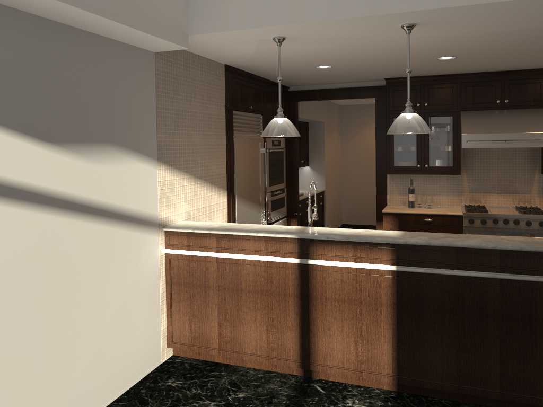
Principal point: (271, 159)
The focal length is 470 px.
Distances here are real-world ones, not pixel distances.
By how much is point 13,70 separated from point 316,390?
2823 millimetres

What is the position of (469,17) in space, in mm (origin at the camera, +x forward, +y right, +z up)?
(3184, 1347, 967)

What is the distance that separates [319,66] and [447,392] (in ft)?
10.8

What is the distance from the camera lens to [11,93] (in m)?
2.47

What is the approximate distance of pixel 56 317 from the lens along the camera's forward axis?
2746mm

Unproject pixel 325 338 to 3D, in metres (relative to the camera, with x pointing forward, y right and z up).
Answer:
(3.38, 0.39, -1.30)

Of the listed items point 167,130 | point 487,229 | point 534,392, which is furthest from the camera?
point 487,229

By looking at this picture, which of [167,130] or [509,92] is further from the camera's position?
[509,92]

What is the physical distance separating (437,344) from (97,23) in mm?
2985

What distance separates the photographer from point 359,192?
1010 centimetres

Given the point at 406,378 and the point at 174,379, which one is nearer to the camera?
the point at 406,378

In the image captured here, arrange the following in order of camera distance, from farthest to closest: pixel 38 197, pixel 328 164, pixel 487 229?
pixel 328 164 → pixel 487 229 → pixel 38 197

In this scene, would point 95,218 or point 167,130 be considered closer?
point 95,218

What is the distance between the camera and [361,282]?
10.7ft

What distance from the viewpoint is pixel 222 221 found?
15.8ft

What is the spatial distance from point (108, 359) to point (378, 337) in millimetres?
1849

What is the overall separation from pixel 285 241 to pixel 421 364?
4.06ft

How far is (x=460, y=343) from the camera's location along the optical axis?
306cm

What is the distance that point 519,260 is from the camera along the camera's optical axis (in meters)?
2.93

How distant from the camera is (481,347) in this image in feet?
9.91

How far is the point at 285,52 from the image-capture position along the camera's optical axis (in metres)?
4.31

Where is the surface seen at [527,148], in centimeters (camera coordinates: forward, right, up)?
(582, 319, 14)

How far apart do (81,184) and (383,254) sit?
2.04 metres
